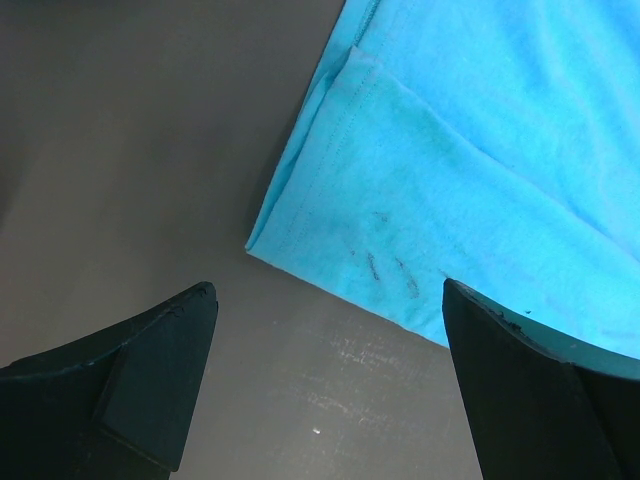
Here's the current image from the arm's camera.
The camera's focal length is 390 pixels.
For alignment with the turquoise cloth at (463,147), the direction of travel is right.
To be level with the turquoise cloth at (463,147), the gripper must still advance 0.094 meters.
